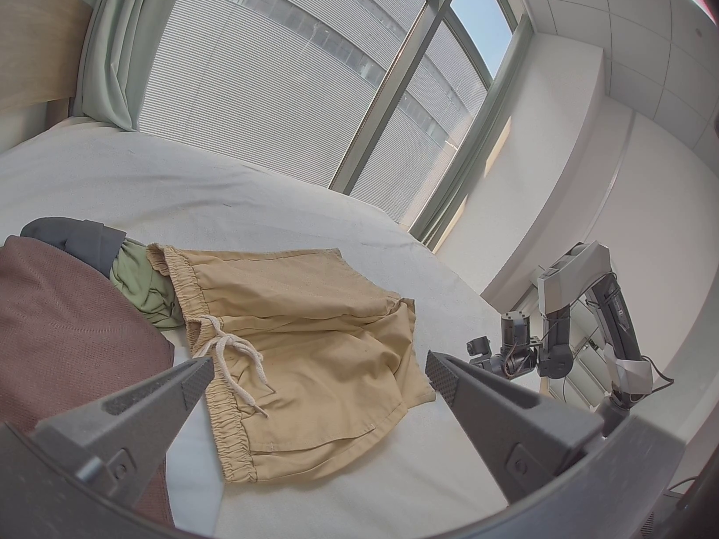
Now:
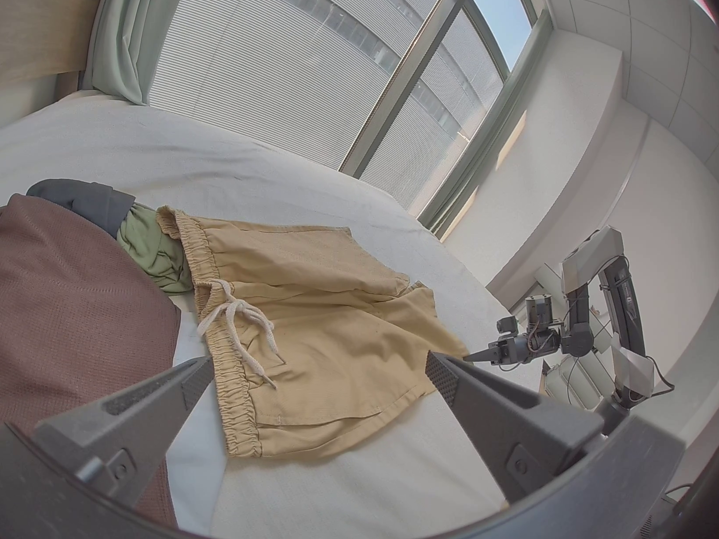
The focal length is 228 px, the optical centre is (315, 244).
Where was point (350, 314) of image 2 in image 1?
[338, 339]
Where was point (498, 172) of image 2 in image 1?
[487, 179]
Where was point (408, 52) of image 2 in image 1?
[393, 64]
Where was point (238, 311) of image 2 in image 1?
[228, 345]
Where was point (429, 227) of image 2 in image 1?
[421, 239]
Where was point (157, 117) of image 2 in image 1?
[146, 144]
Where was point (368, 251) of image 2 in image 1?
[359, 271]
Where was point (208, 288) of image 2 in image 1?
[198, 324]
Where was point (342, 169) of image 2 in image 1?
[333, 185]
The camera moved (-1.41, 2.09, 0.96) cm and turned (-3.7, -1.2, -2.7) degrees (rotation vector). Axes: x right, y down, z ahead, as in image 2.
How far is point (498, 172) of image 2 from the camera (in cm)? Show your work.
In image 1: (487, 179)
Lens distortion: too large to triangulate
Estimated depth: about 164.1 cm
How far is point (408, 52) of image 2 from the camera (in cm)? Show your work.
In image 1: (393, 64)
Lens distortion: too large to triangulate
Estimated depth: about 116.4 cm
